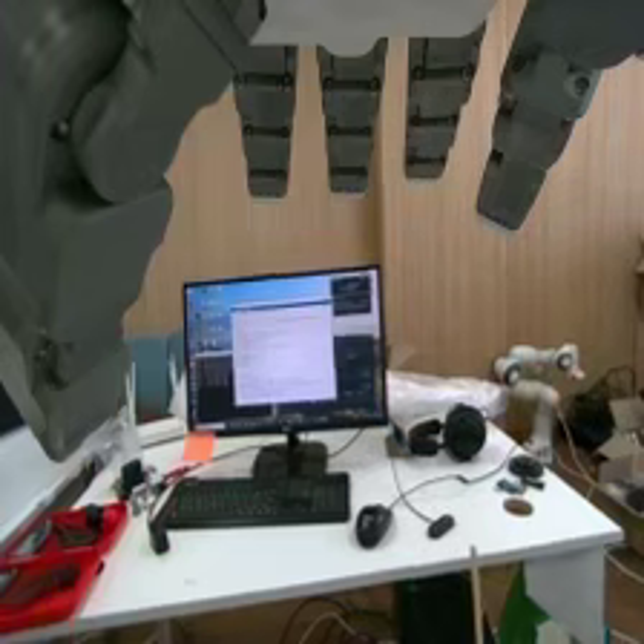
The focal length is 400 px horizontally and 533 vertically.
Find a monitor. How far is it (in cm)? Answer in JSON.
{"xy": [286, 352], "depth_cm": 105.5}
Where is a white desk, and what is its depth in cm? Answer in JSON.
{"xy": [429, 539], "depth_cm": 77.1}
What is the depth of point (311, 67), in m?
2.684
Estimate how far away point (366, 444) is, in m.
1.156
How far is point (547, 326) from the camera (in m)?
2.762
